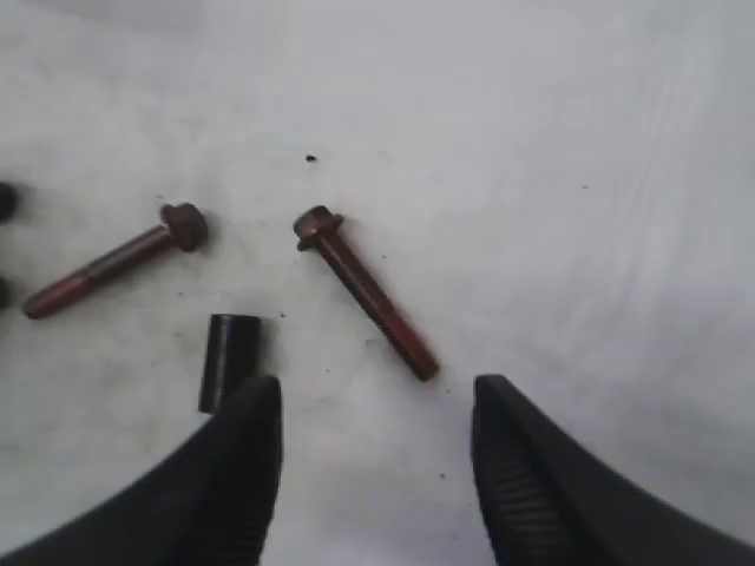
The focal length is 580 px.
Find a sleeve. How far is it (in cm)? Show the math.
Position in the image: (225, 362)
Edges: (205, 361), (261, 369)
Span in pixels = sqrt((261 - 205)**2 + (369 - 361)**2) = 57 px
Actual span ~ 2.1 cm
Depth = focal length * actual span / span in pixels = 580 * 2.1 / 57 = 21.4 cm
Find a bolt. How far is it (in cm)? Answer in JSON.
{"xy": [367, 291], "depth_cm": 20.3}
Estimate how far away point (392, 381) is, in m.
0.204
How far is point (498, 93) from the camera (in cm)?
22.1
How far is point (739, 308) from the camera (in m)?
0.198
